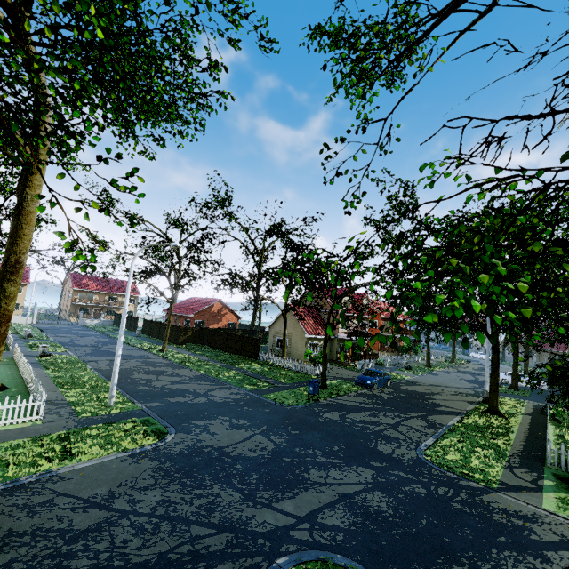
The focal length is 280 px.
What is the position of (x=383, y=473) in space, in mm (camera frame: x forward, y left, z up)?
(10688, -3724, -7097)

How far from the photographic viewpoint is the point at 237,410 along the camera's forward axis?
52.1 feet

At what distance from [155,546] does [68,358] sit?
76.5 feet

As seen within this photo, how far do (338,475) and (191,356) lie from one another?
75.4 feet

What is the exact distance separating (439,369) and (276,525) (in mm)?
39718

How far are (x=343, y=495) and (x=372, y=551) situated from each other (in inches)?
84.1

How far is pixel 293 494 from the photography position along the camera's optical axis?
8.89 meters

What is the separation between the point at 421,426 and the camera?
1623 centimetres

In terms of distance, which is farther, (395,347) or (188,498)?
(188,498)

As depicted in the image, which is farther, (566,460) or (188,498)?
(566,460)

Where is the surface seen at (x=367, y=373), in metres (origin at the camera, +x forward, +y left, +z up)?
(26.11, -7.63, -8.20)

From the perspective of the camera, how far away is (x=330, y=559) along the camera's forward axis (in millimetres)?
6547

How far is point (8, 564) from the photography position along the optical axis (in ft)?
18.9

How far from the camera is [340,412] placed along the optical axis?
17312 millimetres

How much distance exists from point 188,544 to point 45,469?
18.8ft

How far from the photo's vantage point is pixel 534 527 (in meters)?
8.47

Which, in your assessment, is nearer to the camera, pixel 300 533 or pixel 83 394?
pixel 300 533

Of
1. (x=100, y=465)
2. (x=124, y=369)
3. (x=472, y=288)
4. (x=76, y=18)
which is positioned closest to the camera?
(x=472, y=288)

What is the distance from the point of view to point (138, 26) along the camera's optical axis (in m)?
11.8

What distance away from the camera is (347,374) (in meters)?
28.9

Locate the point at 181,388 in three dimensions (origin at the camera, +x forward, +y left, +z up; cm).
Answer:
(1884, 680, -692)

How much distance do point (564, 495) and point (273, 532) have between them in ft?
36.1

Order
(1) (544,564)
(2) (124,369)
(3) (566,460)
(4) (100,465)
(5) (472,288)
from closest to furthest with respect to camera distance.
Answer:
1. (5) (472,288)
2. (1) (544,564)
3. (4) (100,465)
4. (3) (566,460)
5. (2) (124,369)
